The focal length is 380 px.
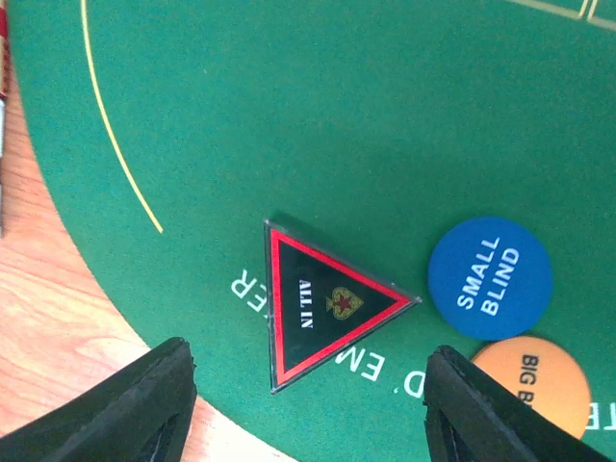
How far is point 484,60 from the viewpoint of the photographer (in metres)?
0.156

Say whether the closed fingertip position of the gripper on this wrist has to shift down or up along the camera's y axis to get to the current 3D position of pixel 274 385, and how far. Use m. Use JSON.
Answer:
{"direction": "down", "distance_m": 0.026}

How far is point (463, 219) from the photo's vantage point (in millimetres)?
153

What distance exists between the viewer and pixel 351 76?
15.9 centimetres

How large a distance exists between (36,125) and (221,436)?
158 mm

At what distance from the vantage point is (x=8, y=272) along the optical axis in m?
0.165

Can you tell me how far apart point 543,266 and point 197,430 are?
0.156 metres

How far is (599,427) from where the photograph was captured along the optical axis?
14.5 cm

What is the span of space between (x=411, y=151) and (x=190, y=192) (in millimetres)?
95

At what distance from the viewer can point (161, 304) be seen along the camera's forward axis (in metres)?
0.158

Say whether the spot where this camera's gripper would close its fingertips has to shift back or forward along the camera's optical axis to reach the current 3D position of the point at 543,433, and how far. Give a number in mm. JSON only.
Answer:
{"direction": "back", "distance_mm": 40}

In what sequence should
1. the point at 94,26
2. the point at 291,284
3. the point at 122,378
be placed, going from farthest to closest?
the point at 94,26 → the point at 291,284 → the point at 122,378

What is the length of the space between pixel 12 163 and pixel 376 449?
20.0cm

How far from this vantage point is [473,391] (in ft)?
0.223

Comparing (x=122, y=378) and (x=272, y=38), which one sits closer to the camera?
(x=122, y=378)

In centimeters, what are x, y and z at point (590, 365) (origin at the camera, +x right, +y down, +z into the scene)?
(11.1, 5.3, 14.7)

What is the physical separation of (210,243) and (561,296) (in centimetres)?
14.4

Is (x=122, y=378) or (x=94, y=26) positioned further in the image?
(x=94, y=26)

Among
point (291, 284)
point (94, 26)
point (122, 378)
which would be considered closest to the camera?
point (122, 378)

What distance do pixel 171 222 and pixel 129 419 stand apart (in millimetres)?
107

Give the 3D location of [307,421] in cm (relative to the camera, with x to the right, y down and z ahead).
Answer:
(0.0, 7.7, 15.2)

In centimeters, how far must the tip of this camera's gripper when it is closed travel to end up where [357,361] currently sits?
6.3

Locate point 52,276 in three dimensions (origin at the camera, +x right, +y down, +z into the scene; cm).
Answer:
(-11.2, 2.0, 16.4)

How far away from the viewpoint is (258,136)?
0.525 ft

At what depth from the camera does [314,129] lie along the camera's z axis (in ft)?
0.521

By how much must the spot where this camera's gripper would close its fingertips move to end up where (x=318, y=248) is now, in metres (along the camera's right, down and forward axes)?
(0.003, -0.027, 0.050)
